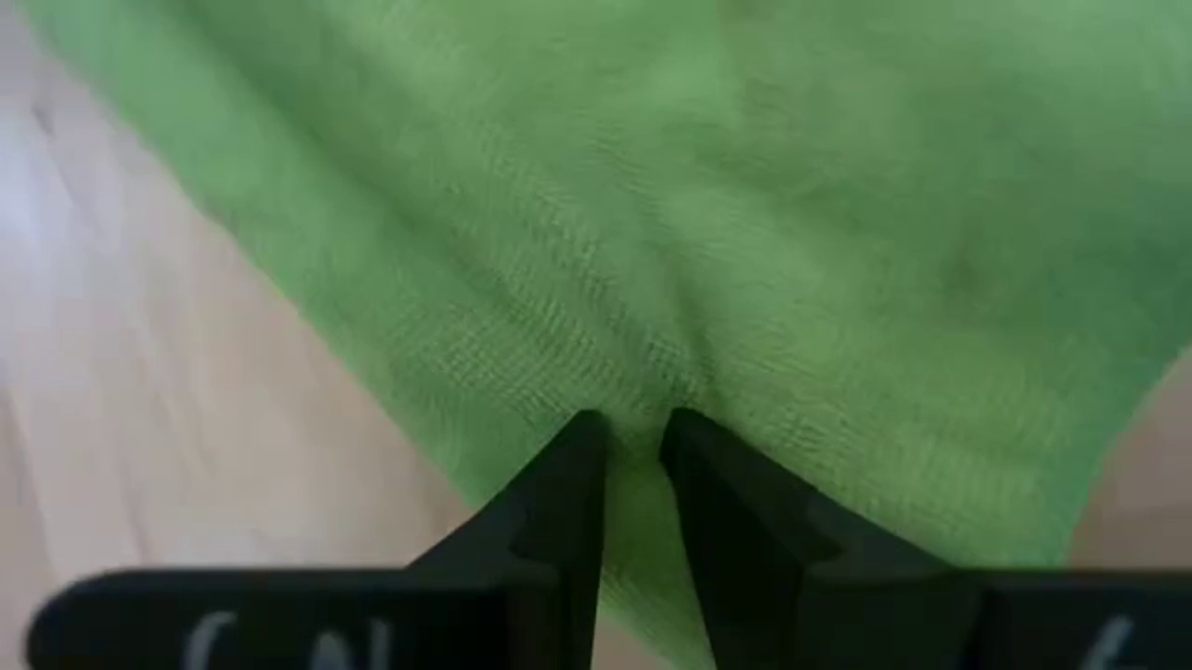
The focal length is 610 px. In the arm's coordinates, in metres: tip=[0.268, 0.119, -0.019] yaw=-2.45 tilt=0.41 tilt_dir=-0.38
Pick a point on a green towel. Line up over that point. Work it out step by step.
Green towel: pixel (630, 414)
Where the gripper would land: (656, 439)
Error right in the image ≈ -0.004 m
Error up in the image ≈ 0.005 m
Image right, in the arm's axes = (cos(yaw), sin(yaw)) = (cos(-2.45), sin(-2.45)) = (-0.770, -0.638)
Image up, in the arm's axes = (-sin(yaw), cos(yaw)) = (0.638, -0.770)
Move = error right * image right + error up * image up = -0.004 * (-0.770, -0.638) + 0.005 * (0.638, -0.770) = (0.006, -0.001) m
Target = tip + move = (0.268, 0.119) + (0.006, -0.001) = (0.274, 0.118) m
Length of the move = sqrt(0.006^2 + (-0.001)^2) = 0.006 m
Lined up before moving (within 0.02 m)? 0.006 < 0.02, so yes
